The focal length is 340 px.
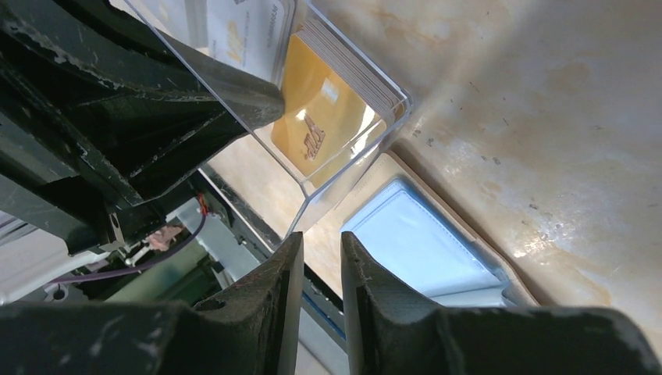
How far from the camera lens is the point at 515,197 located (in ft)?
0.42

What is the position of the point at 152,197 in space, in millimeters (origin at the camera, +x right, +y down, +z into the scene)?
(-80, 3, 150)

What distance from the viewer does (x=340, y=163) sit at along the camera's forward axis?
156 millimetres

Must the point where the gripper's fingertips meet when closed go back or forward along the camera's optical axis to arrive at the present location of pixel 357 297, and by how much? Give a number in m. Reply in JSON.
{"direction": "back", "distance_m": 0.064}

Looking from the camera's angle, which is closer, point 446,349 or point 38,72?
point 446,349

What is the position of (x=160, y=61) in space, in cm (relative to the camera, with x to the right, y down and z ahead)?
(-6.1, -4.6, 12.0)

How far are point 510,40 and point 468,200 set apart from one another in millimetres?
70

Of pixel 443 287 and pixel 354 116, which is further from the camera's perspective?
pixel 443 287

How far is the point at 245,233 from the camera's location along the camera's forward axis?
487 mm

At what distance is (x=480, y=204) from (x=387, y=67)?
7.0 cm

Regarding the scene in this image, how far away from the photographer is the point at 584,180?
0.351 feet

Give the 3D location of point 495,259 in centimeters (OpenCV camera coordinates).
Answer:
(7.5, 3.2, 15.3)

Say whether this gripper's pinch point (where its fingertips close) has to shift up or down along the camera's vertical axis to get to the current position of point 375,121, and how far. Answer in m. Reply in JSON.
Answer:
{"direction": "up", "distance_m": 0.047}

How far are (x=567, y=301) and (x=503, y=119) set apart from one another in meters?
0.09

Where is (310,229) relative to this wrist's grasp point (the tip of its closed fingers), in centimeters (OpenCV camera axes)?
(-1.5, 1.5, 15.7)

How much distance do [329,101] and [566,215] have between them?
3.86 inches

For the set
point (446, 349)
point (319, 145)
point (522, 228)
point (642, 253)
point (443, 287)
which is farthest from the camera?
point (443, 287)

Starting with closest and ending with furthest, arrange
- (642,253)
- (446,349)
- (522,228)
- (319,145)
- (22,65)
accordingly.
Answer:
(446,349)
(22,65)
(642,253)
(522,228)
(319,145)

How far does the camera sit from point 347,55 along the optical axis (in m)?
0.13

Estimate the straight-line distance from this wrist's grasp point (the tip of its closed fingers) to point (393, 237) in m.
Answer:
0.06

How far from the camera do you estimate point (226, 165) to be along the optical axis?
0.38m

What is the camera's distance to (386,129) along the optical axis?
0.13 m

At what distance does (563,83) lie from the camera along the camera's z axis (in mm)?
95

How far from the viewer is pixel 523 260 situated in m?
0.15

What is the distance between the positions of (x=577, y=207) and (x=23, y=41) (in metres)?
0.16

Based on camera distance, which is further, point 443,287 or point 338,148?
point 443,287

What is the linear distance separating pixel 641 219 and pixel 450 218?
0.07 metres
